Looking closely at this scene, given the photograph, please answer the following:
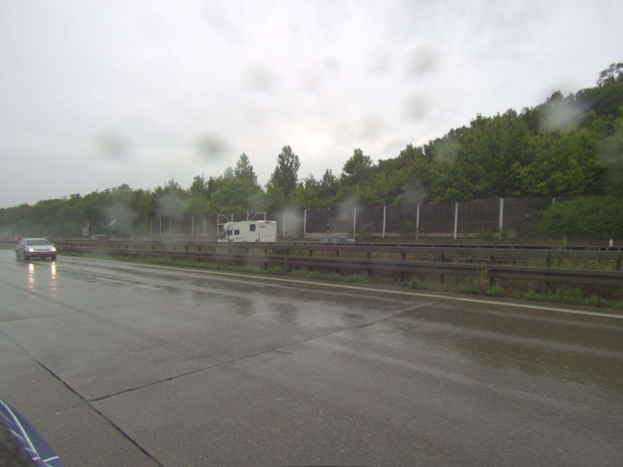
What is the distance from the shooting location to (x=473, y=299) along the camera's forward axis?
936 centimetres

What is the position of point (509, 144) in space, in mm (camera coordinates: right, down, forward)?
(17946, -7870, 34522)

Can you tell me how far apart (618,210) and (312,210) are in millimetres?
30693

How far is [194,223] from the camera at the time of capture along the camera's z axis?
225 feet

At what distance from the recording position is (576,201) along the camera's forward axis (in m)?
29.4

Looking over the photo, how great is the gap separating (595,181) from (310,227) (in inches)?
1170

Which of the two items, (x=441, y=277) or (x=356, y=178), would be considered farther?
(x=356, y=178)

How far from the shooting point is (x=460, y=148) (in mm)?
37307

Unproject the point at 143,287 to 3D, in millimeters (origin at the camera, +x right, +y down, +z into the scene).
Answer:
(-4889, 1514, 11535)

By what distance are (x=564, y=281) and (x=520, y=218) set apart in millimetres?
27028

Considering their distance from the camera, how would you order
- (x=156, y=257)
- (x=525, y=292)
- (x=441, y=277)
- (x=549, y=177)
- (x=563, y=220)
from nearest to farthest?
(x=525, y=292) → (x=441, y=277) → (x=156, y=257) → (x=563, y=220) → (x=549, y=177)

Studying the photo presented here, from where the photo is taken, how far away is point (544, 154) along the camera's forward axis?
1225 inches

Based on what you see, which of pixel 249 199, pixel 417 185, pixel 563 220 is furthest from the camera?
pixel 249 199

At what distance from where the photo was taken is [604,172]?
103 ft

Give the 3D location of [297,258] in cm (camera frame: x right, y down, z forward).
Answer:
(-52, 91, 1451)

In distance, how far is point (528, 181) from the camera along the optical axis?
31.3m

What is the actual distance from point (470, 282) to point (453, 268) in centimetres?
60

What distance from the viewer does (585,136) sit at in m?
31.7

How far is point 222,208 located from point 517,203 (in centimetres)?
4627

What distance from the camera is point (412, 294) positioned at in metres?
11.2

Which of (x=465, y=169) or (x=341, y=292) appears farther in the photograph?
(x=465, y=169)

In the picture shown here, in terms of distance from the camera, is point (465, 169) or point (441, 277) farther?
point (465, 169)

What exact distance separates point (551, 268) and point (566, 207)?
25542 mm
